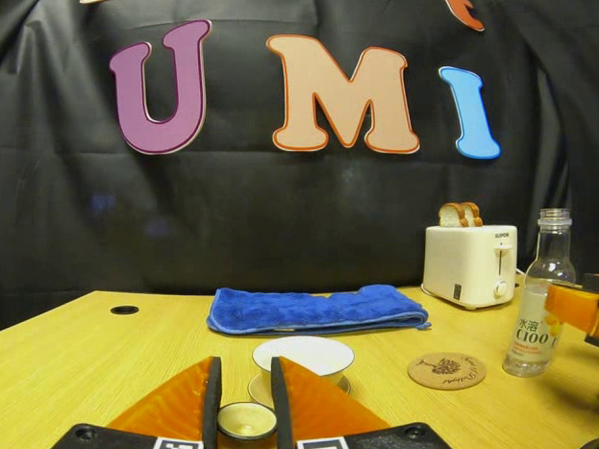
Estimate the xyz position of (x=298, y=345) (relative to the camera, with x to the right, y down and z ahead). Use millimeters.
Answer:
(3, 123, 257)

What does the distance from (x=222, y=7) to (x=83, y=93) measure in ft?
1.416

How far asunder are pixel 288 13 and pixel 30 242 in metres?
0.897

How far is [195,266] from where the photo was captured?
2.036 feet

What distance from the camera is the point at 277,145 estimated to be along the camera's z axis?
613 mm

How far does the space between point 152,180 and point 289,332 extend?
44.8 cm

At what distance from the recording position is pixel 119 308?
49.6 cm

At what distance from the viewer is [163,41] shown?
0.491 m

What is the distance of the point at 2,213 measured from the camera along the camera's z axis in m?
0.460

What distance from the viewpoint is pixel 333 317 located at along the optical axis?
0.413 meters

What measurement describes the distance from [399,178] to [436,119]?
20.9cm

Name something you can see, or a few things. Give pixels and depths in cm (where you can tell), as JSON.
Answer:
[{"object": "folded blue towel", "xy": [316, 309], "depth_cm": 43.2}, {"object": "bottle", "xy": [538, 301]}, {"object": "round cork coaster", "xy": [447, 370], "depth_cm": 27.6}, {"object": "white teacup", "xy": [302, 357]}, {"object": "wooden table", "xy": [16, 383], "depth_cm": 16.6}, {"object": "teacup lid", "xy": [247, 423], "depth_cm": 10.1}]

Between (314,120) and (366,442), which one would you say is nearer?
(366,442)

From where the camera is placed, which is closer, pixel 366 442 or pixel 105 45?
pixel 366 442

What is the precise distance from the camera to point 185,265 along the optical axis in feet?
2.023

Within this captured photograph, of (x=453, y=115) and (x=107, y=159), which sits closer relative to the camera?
(x=107, y=159)

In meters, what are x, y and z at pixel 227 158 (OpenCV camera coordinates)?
(-0.145, -0.156, 0.606)

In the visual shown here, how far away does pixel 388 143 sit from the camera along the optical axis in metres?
0.648
